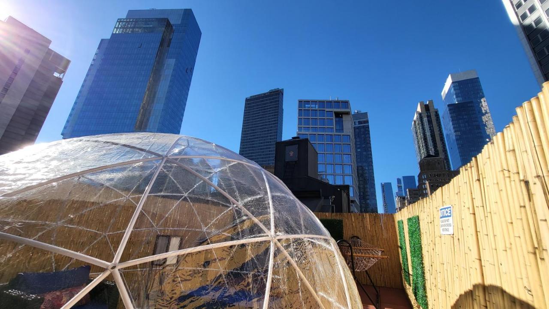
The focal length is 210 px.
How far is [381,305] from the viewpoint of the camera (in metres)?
5.43

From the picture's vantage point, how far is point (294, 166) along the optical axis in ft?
50.7

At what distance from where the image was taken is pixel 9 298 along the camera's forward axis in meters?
1.20

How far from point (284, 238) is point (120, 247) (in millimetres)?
1347

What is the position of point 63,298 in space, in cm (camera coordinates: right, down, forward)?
(-129, 88, 128)

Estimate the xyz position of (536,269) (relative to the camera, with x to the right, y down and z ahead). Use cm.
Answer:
(181, 80, 144)

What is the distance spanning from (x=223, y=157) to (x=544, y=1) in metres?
50.2

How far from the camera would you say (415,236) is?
4.73 m

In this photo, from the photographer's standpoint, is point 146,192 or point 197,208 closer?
point 146,192

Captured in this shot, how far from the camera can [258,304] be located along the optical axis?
163cm

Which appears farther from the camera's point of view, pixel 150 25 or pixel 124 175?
pixel 150 25

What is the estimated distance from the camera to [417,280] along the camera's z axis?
4.62 m

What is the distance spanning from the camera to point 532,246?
146cm

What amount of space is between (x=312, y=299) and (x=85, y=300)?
1.68 meters

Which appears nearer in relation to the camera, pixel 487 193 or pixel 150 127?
pixel 487 193

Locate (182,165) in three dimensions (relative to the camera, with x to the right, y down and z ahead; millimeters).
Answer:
(-1010, 122, 2285)

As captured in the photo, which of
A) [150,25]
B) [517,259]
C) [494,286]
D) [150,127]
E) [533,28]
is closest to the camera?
[517,259]

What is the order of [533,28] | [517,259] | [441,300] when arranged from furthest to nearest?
1. [533,28]
2. [441,300]
3. [517,259]

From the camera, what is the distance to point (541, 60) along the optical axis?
2936 centimetres

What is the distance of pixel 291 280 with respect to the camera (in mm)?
1907

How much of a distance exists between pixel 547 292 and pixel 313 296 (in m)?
1.56

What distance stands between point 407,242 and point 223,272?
19.3 ft

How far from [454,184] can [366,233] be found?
5.84m
